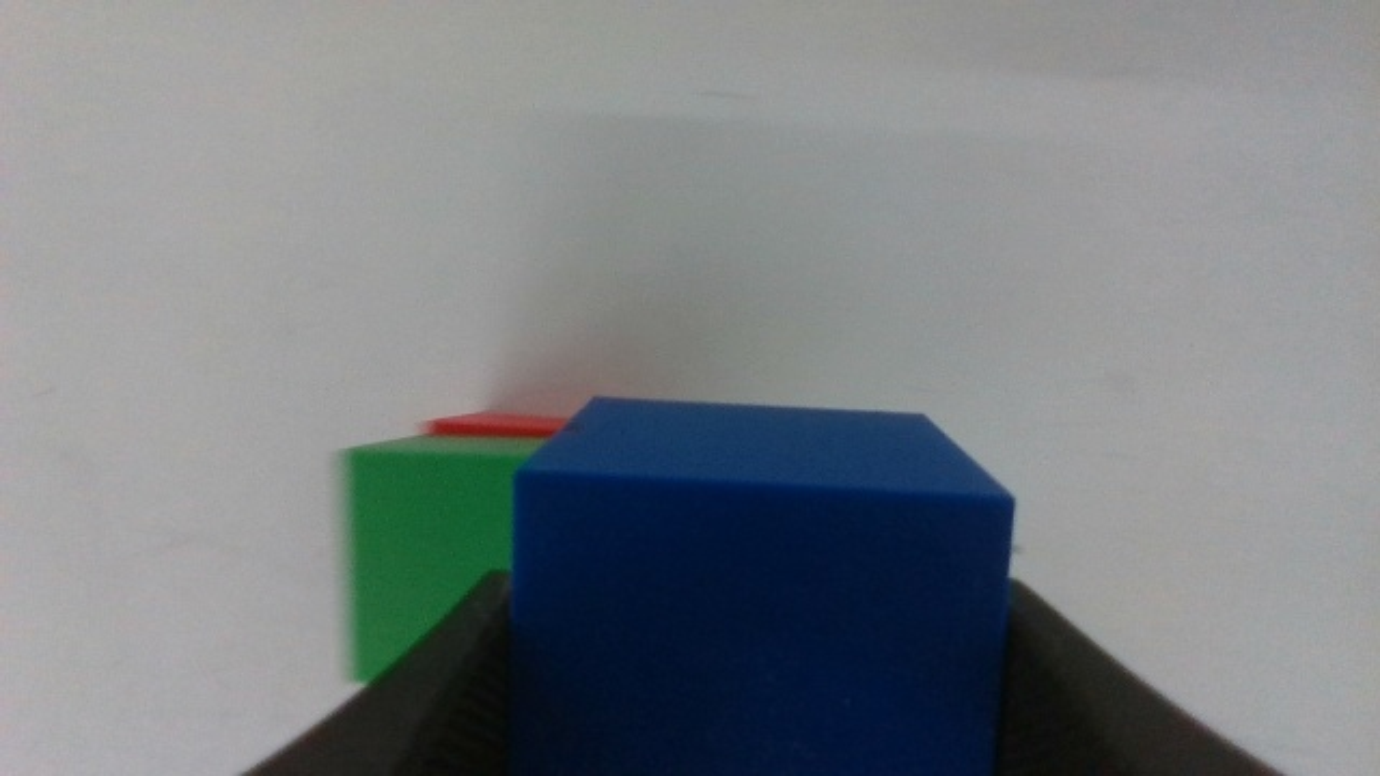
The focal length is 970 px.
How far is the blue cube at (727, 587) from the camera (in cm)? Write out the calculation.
True size ≈ 5.4 cm
Edge pixels: (514, 587), (1005, 587)
Apparent size = 1005 − 514 = 491 px
Depth = focal length × true size ÷ apparent size = 970 × 5.4 ÷ 491 = 10.7 cm
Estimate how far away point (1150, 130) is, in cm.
28.6
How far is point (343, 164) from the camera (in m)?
0.305
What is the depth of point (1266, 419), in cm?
28.1
